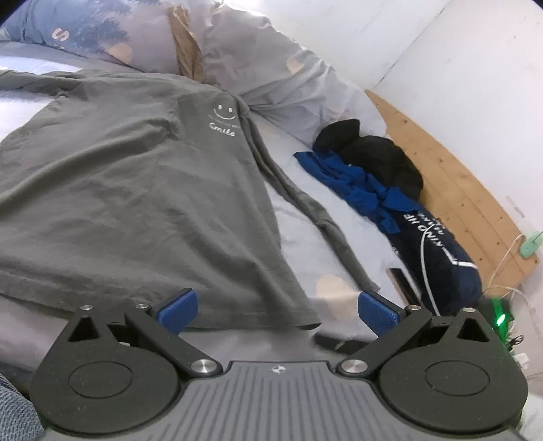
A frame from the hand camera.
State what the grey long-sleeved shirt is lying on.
The grey shirt is lying on a bed with a pale sheet.
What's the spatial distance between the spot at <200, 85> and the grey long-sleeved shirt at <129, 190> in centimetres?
35.6 centimeters.
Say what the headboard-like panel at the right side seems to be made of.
It seems to be made of wood.
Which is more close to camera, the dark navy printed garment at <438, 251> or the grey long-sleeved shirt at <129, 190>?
The grey long-sleeved shirt.
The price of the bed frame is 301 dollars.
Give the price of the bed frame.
301 dollars
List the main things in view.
Grey shirt, bed, patterned bedding, dark clothes, white cable, wooden panel, black gripper
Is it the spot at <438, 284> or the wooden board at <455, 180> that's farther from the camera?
The wooden board at <455, 180>.
